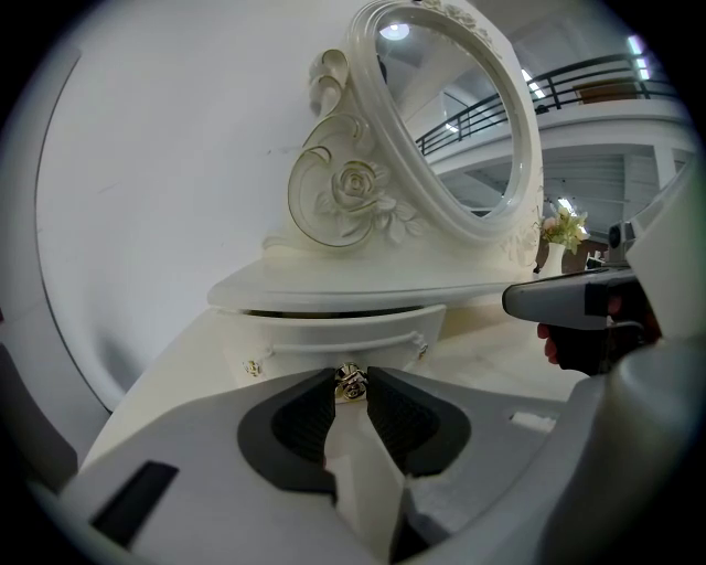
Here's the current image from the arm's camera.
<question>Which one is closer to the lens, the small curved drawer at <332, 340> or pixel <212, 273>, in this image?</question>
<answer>The small curved drawer at <332, 340>.</answer>
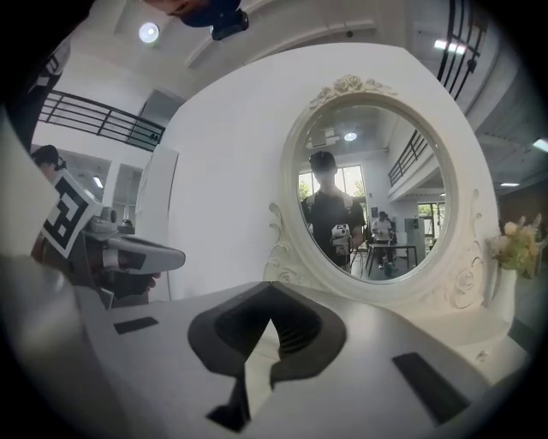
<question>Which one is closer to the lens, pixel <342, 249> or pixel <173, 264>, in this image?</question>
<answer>Pixel <173, 264>.</answer>
